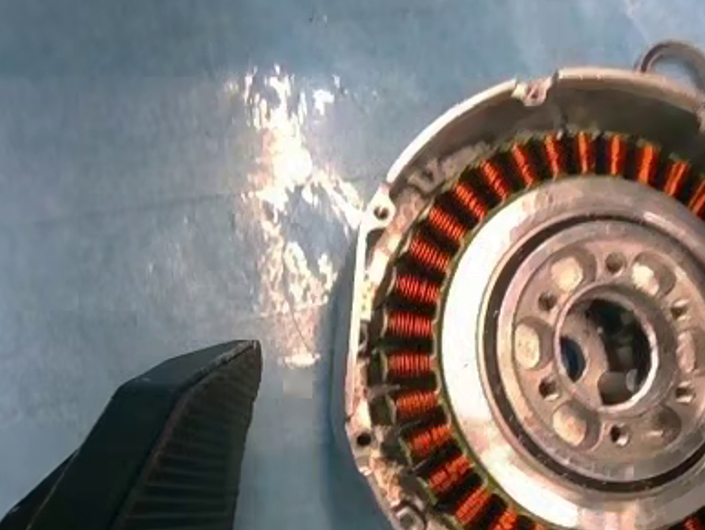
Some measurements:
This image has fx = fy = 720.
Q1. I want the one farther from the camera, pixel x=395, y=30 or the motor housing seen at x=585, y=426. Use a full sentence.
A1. Out of pixel x=395, y=30 and the motor housing seen at x=585, y=426, the one further from the camera is pixel x=395, y=30.

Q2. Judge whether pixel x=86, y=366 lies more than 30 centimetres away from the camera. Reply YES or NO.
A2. NO

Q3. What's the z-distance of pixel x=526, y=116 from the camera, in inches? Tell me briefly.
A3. Pixel x=526, y=116 lies at roughly 5.1 inches from the camera.

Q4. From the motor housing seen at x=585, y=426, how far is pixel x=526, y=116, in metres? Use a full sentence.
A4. Measured point to point, the motor housing seen at x=585, y=426 and pixel x=526, y=116 are 0.056 metres apart.

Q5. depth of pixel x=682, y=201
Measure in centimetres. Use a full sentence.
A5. From where the picture was taken, pixel x=682, y=201 is about 13.1 centimetres away.

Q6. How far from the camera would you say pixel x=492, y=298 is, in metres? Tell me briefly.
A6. Measured from the camera, pixel x=492, y=298 is 0.122 metres away.

